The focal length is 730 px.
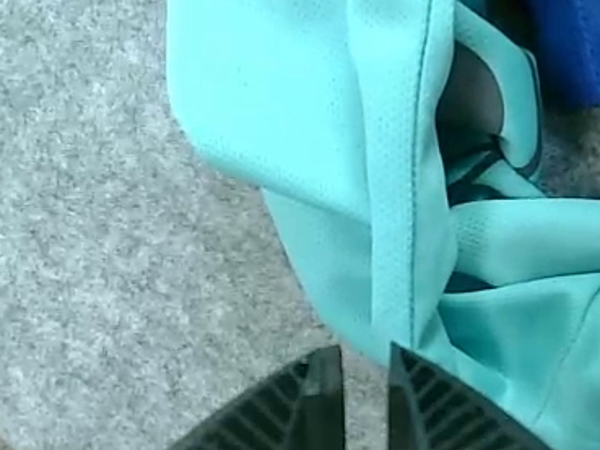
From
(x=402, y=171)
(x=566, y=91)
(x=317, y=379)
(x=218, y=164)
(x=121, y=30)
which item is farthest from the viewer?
(x=121, y=30)

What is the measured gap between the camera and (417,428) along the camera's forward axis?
10.2 centimetres

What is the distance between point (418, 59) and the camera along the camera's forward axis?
0.459 ft

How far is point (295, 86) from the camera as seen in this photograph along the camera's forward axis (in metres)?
0.165

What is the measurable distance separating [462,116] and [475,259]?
3.5cm

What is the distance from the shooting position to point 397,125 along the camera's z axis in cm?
14.3

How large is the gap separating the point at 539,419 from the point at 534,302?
30 mm

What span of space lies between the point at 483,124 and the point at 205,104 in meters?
0.063

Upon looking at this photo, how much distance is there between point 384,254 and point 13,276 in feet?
0.505

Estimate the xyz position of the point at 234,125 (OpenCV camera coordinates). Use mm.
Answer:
(-14, -22, 168)

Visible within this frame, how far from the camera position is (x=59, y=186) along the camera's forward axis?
251 millimetres

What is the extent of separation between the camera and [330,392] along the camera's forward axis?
0.392ft

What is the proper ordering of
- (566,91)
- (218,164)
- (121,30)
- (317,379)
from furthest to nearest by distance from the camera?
(121,30) → (566,91) → (218,164) → (317,379)

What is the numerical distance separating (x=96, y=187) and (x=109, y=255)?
0.88 inches

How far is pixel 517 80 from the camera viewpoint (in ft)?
0.525

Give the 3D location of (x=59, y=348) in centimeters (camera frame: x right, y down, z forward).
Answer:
(-7.8, 4.1, 25.1)

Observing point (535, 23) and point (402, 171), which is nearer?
point (402, 171)

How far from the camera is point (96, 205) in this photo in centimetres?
24.7

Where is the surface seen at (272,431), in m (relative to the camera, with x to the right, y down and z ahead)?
(-0.004, 0.031, 0.109)

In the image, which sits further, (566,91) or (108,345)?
(108,345)

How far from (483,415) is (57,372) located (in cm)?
18.3

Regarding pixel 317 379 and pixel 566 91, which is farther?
pixel 566 91

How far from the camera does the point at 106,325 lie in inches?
9.71
